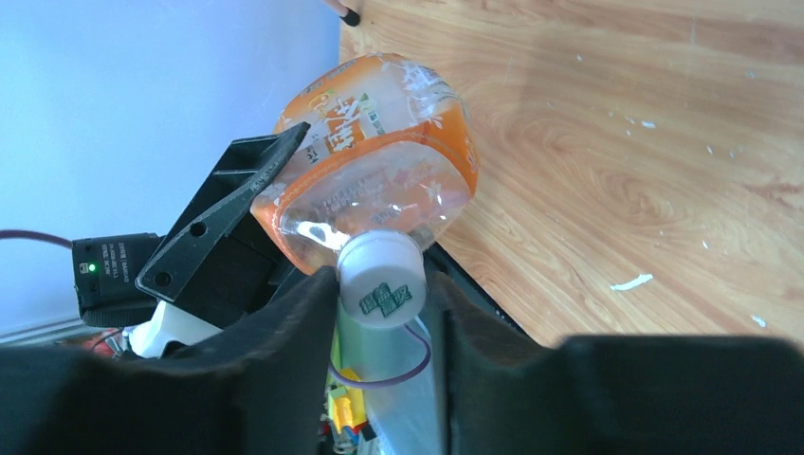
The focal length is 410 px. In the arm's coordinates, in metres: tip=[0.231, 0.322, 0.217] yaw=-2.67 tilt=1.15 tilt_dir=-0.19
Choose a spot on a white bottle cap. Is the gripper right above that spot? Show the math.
White bottle cap: at (381, 280)
Spot straight below the gripper: (683, 207)
Error right in the image ≈ 0.015 m (as if seen from straight overhead; perspective puts the point's pixel left of the landing spot)
Error up in the image ≈ 0.006 m (as if seen from straight overhead; perspective puts the point's pixel below the landing spot)
Image right, in the arm's axes = (cos(yaw), sin(yaw)) = (cos(-2.67), sin(-2.67)) = (-0.891, -0.454)
Image up, in the arm's axes = (-sin(yaw), cos(yaw)) = (0.454, -0.891)
Move = error right × image right + error up × image up = 0.015 × (-0.891, -0.454) + 0.006 × (0.454, -0.891) = (-0.011, -0.012) m
Target = tip + move = (0.231, 0.322) + (-0.011, -0.012) = (0.220, 0.310) m
Distance to move = √((-0.011)² + (-0.012)²) = 0.016 m
Lined up (within 0.02 m)? 0.016 < 0.02, so yes
